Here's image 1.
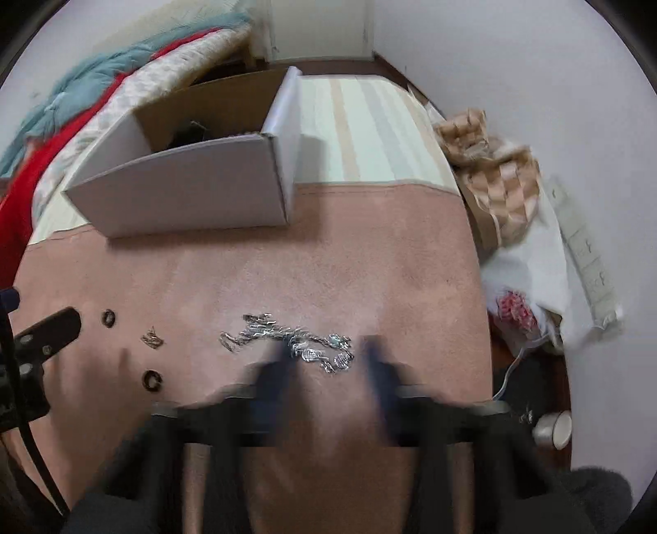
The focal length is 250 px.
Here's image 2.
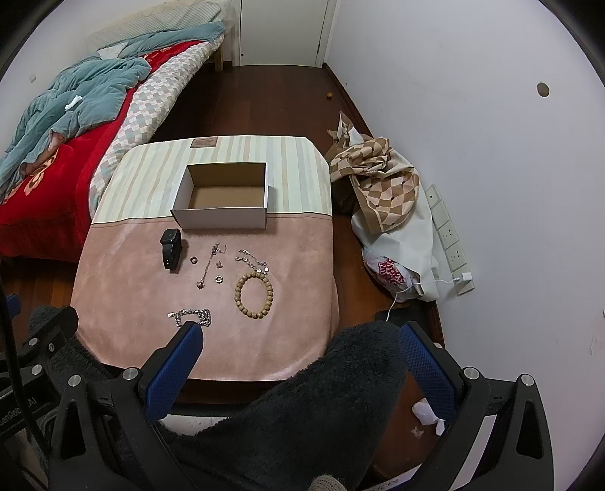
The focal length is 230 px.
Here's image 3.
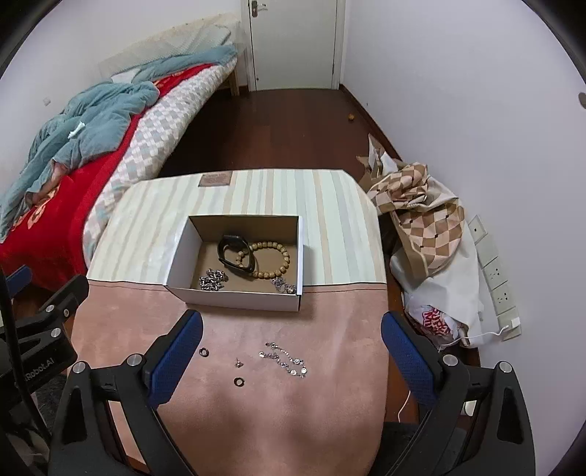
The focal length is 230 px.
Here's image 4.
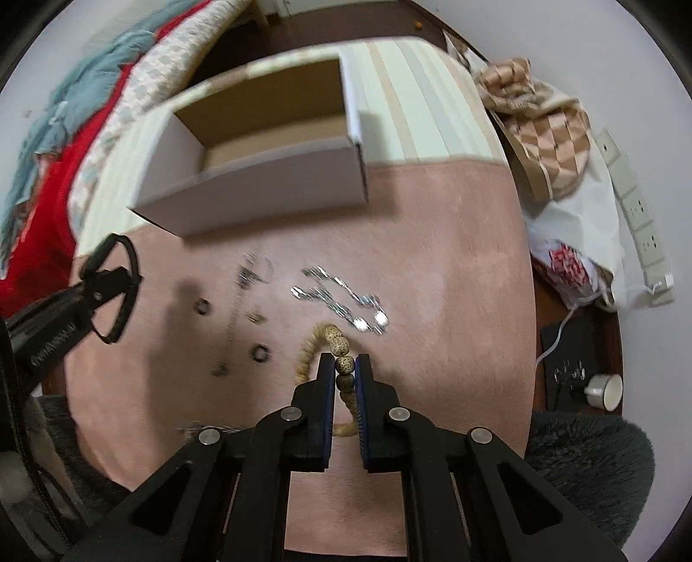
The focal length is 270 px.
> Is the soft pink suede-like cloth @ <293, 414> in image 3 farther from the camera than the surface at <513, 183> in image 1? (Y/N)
N
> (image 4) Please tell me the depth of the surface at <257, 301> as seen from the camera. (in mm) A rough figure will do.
Approx. 193 mm
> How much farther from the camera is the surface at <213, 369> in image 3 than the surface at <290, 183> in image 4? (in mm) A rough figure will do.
108 mm
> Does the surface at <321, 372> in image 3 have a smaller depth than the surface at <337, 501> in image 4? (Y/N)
N
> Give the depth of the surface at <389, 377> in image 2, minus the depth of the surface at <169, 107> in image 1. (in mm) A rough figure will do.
119 mm
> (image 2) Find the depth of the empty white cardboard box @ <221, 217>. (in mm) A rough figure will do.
Approx. 414 mm
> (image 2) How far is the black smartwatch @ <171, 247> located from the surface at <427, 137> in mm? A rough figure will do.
Approx. 999 mm
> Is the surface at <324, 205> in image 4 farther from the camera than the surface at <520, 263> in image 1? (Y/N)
N
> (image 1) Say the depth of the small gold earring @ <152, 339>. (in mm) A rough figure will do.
Approx. 128 mm
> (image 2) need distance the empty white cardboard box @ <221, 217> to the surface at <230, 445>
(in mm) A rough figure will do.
Approx. 392 mm
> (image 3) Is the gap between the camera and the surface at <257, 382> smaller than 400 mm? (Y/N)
Y
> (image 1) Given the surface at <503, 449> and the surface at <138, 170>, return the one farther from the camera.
The surface at <138, 170>
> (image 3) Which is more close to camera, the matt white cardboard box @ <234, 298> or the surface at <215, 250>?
The matt white cardboard box @ <234, 298>
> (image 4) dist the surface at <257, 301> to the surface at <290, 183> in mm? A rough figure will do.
Approx. 89 mm
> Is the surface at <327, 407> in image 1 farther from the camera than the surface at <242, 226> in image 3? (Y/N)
N
